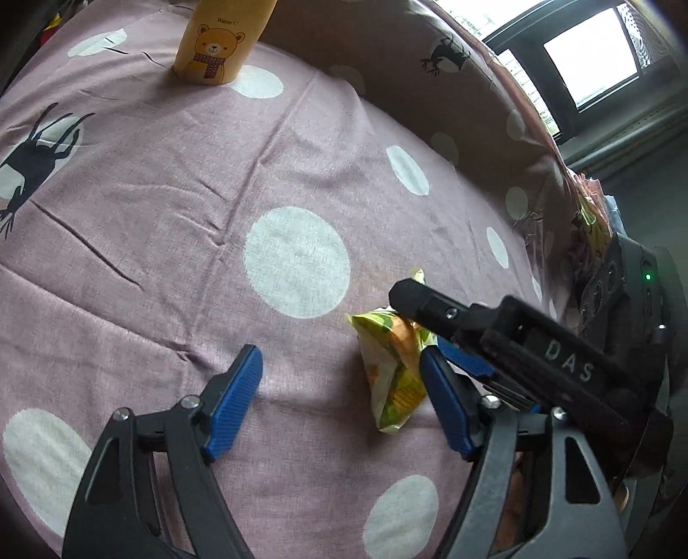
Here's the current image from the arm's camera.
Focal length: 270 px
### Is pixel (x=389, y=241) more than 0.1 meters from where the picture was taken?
yes

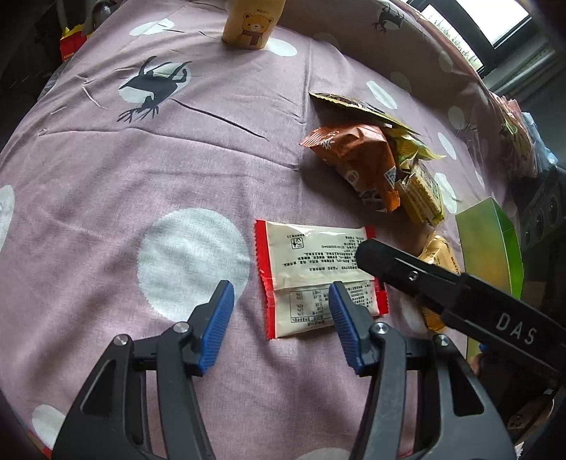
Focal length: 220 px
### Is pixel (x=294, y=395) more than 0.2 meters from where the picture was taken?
no

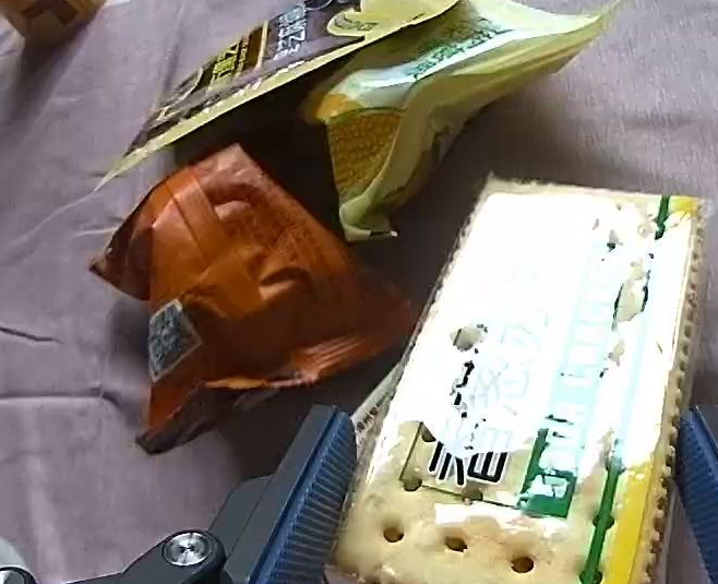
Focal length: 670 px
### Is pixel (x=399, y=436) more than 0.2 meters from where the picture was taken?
no

